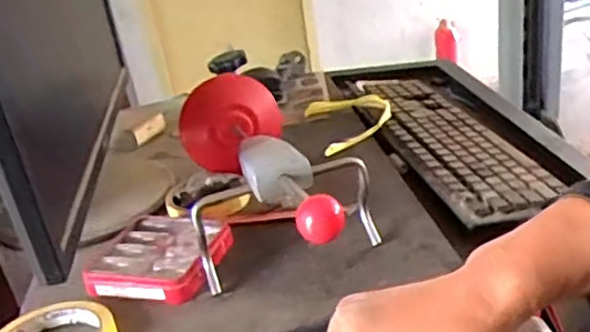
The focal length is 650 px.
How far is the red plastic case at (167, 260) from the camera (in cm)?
60.2
